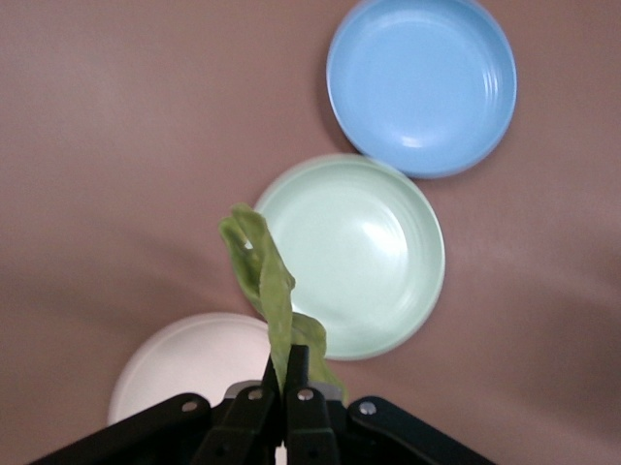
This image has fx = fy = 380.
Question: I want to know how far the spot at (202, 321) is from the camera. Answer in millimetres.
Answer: Around 362 mm.

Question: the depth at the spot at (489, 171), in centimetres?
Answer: 40.1 cm.

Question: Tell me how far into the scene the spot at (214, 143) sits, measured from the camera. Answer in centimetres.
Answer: Roughly 39.0 cm.

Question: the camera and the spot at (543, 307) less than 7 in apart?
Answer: no

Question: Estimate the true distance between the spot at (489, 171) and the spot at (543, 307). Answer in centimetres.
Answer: They're about 15.6 cm apart.

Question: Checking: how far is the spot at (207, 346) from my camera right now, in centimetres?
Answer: 37.4 cm from the camera.

